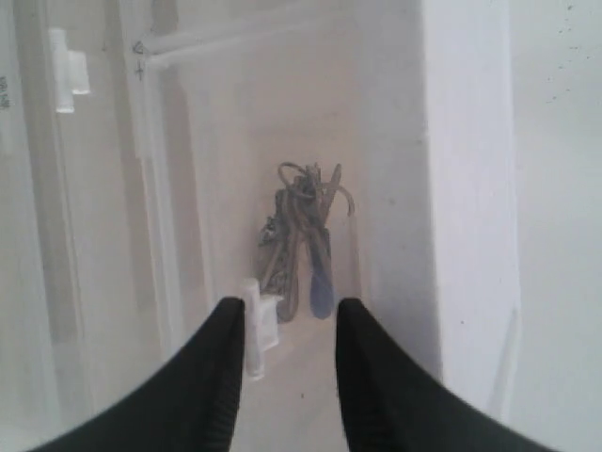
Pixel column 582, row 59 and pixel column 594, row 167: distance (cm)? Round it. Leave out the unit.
11
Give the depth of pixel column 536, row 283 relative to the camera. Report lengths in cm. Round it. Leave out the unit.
49
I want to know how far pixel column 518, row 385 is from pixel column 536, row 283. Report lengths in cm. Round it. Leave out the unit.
11
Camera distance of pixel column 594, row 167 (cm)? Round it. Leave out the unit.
46
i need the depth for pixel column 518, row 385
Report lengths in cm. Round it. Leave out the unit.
49
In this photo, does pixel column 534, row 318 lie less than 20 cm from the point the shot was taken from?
No.
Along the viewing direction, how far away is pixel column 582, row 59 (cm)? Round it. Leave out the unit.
46
